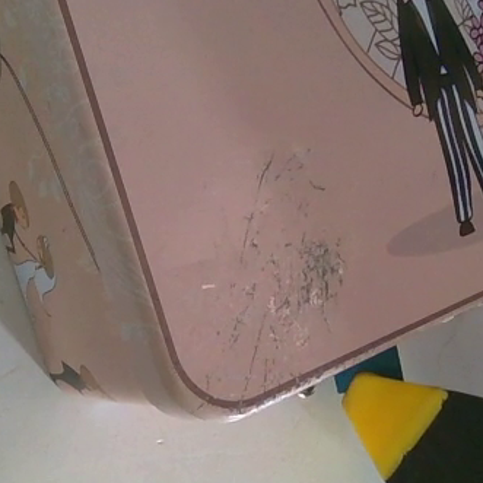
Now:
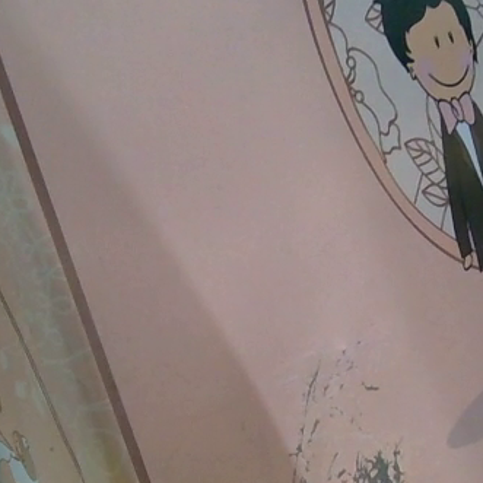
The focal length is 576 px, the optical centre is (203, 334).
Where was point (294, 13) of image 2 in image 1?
out of view
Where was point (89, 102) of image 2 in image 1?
out of view
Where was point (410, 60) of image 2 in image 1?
out of view
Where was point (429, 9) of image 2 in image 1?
out of view
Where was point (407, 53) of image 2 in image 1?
out of view
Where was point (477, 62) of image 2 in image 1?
out of view
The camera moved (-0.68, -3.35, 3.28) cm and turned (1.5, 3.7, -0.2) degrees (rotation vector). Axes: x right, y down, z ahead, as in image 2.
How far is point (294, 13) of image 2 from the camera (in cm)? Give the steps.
In image 1: out of view, so can't triangulate
Estimated depth ≈ 9.6 cm
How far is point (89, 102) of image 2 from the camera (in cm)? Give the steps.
In image 1: out of view, so can't triangulate
Estimated depth ≈ 7.5 cm
